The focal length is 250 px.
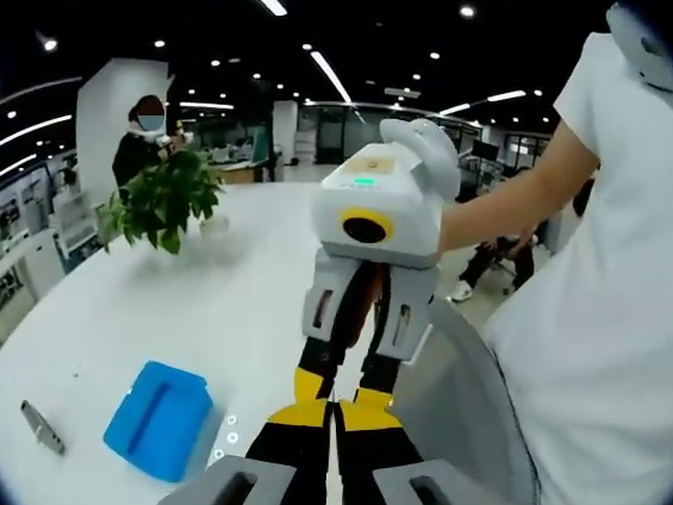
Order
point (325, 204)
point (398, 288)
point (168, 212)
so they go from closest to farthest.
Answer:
point (325, 204)
point (398, 288)
point (168, 212)

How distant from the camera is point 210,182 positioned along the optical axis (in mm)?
640

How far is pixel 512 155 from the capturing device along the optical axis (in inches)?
183.35

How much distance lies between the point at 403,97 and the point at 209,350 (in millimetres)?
6106

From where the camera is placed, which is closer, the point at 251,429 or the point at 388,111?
the point at 251,429

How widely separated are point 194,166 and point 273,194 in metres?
0.79

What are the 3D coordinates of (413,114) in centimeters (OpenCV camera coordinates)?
(186.8, -341.2, 530.2)

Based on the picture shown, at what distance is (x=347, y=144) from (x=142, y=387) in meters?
6.08

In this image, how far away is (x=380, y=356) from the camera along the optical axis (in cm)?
13.7

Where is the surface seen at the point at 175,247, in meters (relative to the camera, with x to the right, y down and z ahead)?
(-0.428, -0.024, 0.573)

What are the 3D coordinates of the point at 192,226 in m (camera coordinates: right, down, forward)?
(-0.602, -0.120, 0.929)

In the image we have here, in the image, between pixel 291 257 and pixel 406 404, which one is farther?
pixel 291 257

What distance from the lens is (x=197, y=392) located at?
26.6 centimetres

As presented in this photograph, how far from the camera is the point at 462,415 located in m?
0.22

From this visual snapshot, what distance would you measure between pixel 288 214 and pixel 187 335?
2.370 feet

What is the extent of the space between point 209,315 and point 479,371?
1.653ft

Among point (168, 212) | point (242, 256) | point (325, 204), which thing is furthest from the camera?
point (242, 256)

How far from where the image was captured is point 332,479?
8.45 inches

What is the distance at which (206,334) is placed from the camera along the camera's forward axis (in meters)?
0.43

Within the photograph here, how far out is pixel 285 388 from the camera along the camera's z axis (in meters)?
0.34

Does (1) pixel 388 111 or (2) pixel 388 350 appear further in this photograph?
(1) pixel 388 111

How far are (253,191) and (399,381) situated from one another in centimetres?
139.5

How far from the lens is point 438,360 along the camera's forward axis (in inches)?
11.70
